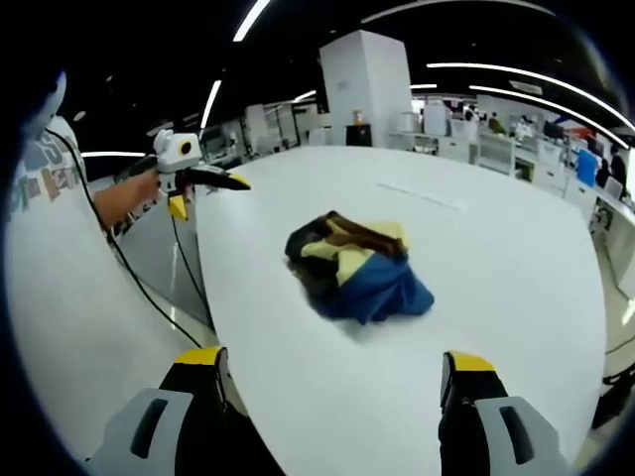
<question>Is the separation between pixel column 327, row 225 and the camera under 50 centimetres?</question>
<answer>yes</answer>
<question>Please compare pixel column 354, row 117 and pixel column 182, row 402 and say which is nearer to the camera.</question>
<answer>Going with pixel column 182, row 402.</answer>
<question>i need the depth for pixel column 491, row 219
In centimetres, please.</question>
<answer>It's roughly 45.6 centimetres from the lens.</answer>
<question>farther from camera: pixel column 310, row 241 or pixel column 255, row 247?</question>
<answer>Pixel column 255, row 247 is further away.</answer>
